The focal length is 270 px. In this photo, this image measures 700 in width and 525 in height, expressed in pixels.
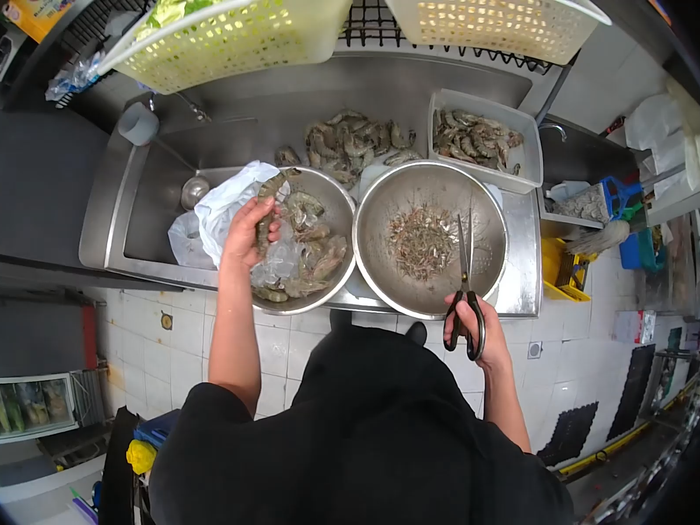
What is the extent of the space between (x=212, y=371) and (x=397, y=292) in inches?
15.90

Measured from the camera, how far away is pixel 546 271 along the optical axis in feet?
3.729

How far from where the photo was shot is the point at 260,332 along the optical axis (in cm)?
154.3

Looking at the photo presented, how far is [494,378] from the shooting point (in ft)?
1.213

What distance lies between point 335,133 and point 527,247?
63.8cm

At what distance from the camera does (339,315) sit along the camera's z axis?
1513mm

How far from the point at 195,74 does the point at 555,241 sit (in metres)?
1.594

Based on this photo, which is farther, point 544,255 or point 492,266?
point 544,255

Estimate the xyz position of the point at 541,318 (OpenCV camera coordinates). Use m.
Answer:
(1.188, 0.352, 1.330)

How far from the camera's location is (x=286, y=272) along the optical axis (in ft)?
2.003

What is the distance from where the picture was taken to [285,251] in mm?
615

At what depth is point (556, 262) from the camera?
113.8 cm

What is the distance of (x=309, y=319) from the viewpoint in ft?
4.986

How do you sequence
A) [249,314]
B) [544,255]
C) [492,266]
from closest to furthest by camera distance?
[249,314] → [492,266] → [544,255]

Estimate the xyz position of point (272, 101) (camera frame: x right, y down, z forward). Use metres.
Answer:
(-0.241, -0.520, 0.730)

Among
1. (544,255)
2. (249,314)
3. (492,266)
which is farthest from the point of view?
(544,255)

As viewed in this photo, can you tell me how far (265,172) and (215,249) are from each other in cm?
20.7

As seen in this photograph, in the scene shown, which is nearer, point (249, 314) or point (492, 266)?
point (249, 314)

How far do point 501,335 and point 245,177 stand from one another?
0.587m

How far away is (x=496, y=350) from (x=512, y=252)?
16.02 inches

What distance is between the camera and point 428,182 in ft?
1.958

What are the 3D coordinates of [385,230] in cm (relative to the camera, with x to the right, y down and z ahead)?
(8.5, -7.6, 63.8)
